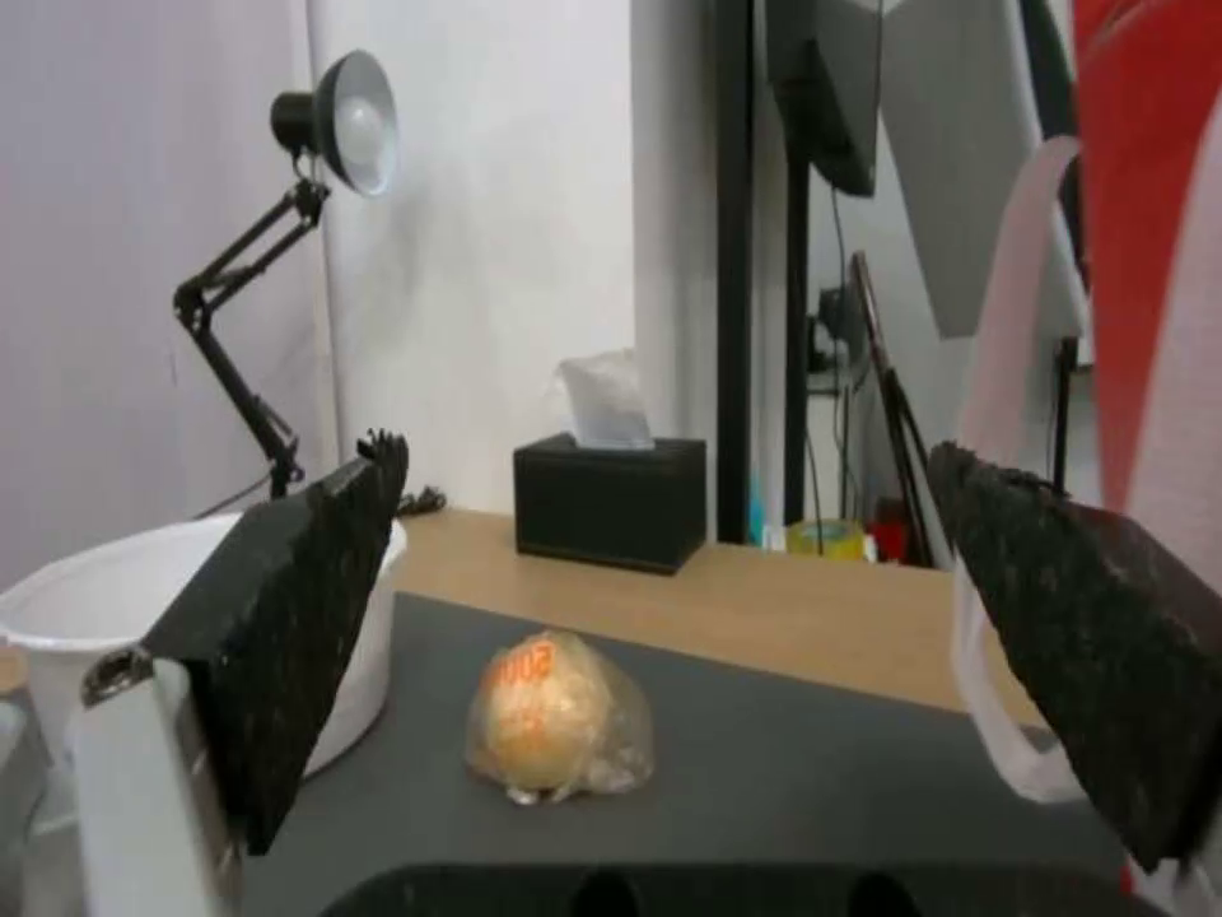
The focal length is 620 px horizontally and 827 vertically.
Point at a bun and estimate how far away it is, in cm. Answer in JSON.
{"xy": [558, 721], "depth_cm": 35.5}
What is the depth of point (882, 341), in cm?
263.4
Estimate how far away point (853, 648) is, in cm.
50.7
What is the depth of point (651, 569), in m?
0.677
